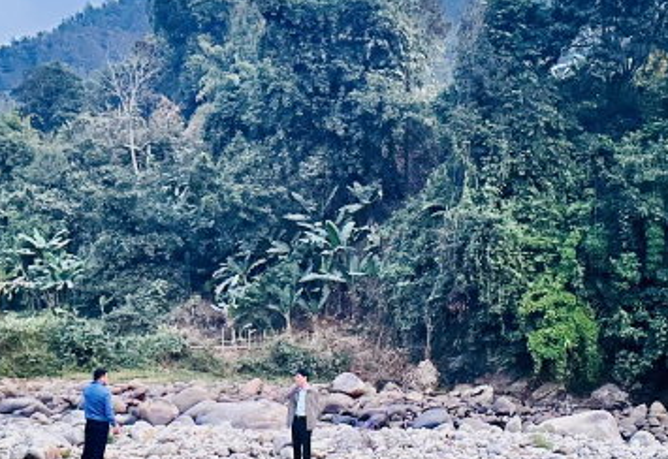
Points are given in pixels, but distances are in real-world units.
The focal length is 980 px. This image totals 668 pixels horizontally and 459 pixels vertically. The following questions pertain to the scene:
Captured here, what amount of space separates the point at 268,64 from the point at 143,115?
12238 millimetres

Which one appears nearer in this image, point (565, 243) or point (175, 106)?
point (565, 243)

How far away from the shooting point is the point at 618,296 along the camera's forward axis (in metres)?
20.2

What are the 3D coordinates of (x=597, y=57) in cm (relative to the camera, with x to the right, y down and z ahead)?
(610, -395, 2336)

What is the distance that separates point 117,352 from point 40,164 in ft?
34.2

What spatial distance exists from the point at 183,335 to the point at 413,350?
6256 millimetres

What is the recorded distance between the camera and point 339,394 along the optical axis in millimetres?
20731

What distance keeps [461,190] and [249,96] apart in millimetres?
9328

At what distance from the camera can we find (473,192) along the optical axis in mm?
21825

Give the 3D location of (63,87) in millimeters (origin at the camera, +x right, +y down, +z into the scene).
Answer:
(-11999, -6228, 44057)

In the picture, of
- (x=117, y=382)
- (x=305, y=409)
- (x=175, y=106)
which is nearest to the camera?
(x=305, y=409)

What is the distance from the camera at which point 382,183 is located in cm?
2753

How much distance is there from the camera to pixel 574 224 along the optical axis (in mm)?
20979

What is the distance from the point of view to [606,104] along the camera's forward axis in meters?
23.3

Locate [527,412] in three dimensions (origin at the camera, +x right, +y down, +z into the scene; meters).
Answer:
(3.81, 3.61, 19.15)

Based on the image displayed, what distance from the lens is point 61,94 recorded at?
43900 millimetres

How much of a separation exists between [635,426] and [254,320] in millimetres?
11302

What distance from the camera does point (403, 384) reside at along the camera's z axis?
22.4 m

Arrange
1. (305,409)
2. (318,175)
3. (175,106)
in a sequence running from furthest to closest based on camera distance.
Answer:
(175,106), (318,175), (305,409)

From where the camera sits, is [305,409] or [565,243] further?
[565,243]

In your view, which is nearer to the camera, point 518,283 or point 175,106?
point 518,283

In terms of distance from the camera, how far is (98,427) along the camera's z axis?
1178cm

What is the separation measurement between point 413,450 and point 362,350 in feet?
33.2
